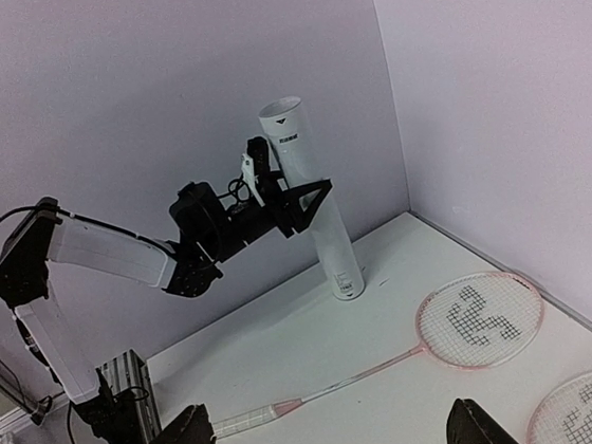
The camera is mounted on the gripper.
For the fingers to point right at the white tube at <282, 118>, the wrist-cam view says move up.
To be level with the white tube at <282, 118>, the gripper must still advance 438mm.
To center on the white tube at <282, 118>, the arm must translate left.
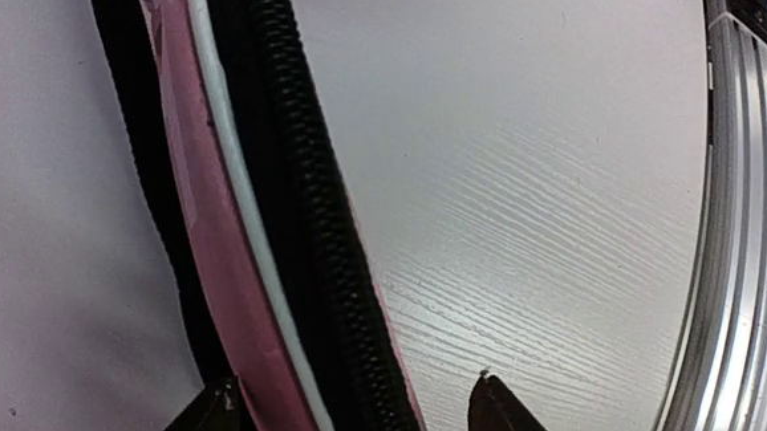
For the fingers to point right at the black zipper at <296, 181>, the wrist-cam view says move up.
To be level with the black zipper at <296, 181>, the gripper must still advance 7mm.
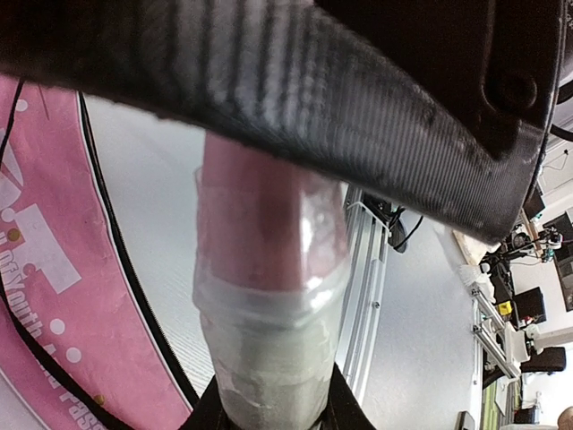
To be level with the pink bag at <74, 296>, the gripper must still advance 86mm.
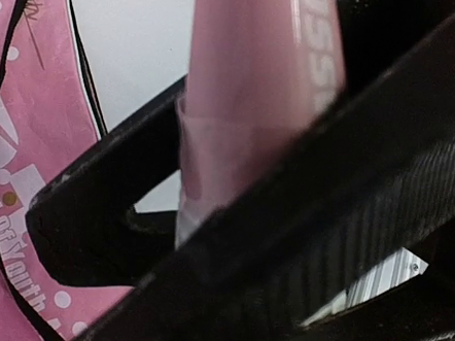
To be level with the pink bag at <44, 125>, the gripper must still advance 172mm.
